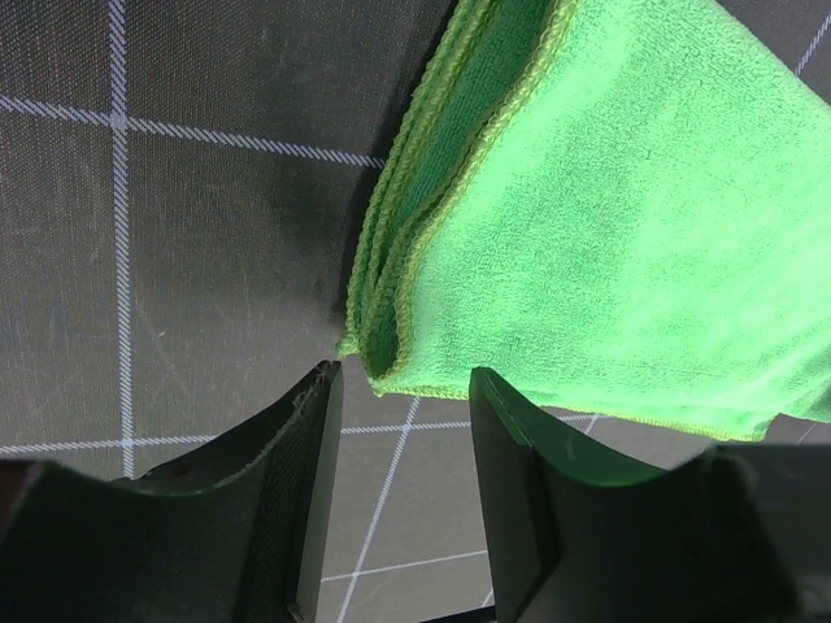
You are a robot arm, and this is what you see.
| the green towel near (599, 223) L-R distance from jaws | 0.06 m to the right |
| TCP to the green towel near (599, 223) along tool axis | 0.04 m |
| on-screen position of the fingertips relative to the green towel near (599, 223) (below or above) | below |
